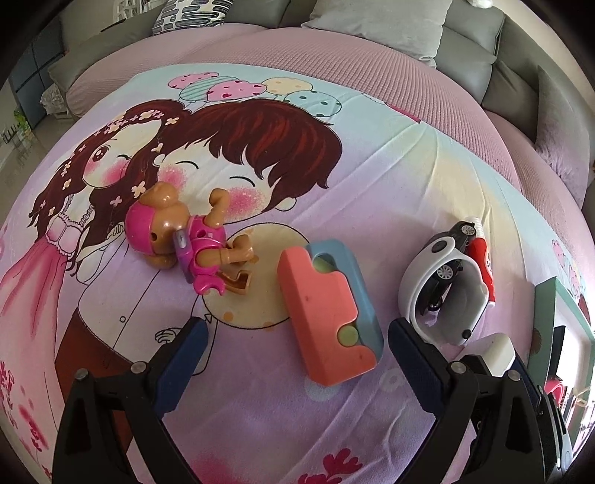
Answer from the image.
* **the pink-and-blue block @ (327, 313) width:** 40 millimetres
